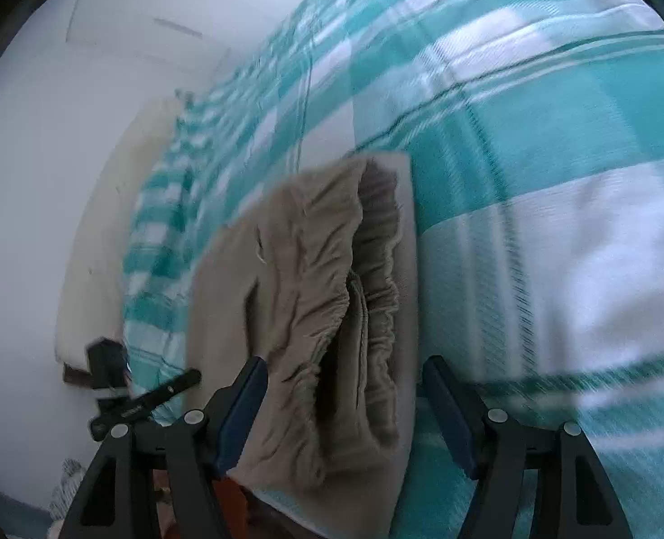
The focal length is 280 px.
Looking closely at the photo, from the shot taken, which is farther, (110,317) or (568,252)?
(110,317)

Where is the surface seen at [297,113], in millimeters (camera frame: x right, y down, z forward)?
(-49, -218, 342)

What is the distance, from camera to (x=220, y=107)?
1083 millimetres

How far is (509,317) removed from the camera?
0.093 meters

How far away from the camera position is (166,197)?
2.832 feet

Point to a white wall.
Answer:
[46, 159]

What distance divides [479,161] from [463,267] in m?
0.059

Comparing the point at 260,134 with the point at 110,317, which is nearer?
the point at 260,134

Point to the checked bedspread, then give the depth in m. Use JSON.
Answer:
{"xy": [542, 182], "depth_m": 0.094}

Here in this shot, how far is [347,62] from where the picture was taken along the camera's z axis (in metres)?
0.277

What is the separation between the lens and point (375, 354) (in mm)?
120

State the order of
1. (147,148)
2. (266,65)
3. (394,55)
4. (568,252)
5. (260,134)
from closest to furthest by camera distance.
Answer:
(568,252), (394,55), (260,134), (266,65), (147,148)

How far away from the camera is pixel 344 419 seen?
0.111 meters

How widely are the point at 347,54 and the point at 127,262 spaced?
35.36 inches

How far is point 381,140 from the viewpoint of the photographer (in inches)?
7.49

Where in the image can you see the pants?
(303, 303)

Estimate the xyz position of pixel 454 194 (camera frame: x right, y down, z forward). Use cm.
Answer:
(6.4, -4.0, 13.2)

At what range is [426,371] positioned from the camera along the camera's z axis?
10.0cm

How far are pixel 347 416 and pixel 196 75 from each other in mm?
2715

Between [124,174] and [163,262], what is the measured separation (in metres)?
0.795
